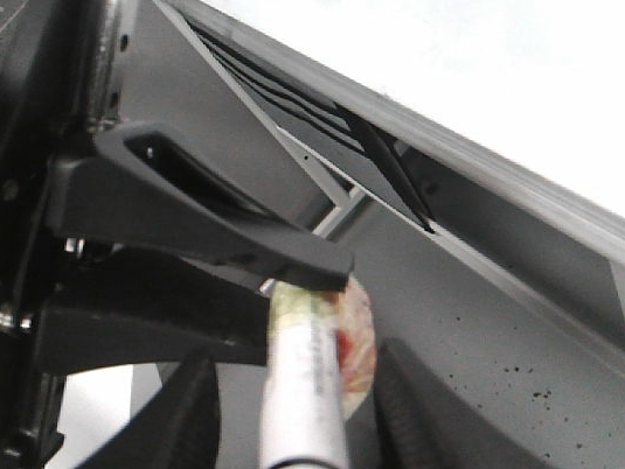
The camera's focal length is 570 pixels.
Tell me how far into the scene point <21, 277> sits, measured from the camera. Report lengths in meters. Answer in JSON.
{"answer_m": 0.139}
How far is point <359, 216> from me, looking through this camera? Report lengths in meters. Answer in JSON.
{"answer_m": 1.434}
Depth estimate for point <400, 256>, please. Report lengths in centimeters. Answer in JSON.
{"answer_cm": 131.6}
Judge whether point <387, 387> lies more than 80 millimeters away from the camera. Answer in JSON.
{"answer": true}
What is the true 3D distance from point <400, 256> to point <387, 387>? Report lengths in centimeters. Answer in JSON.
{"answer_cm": 122.8}
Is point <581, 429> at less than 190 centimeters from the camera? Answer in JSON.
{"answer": true}
